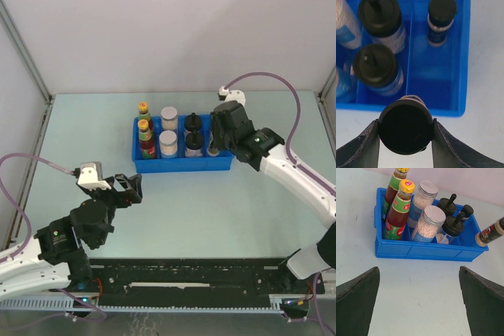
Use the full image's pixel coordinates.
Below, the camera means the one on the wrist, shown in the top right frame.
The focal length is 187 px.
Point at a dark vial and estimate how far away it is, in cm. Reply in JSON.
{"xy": [405, 129], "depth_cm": 11.8}
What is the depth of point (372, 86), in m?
0.265
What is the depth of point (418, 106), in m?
0.133
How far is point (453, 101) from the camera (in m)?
0.306
